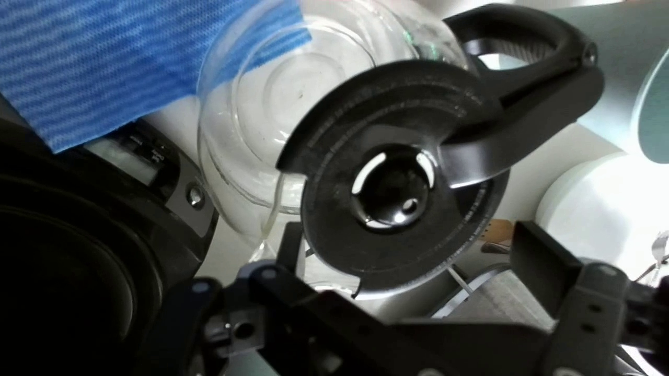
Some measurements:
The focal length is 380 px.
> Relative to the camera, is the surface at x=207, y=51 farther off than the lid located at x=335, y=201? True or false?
True.
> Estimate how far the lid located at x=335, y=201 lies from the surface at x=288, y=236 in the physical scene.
Around 2.1 cm.
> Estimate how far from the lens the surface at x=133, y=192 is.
Around 21.5 cm.
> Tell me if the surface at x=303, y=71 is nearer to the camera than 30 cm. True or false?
True.
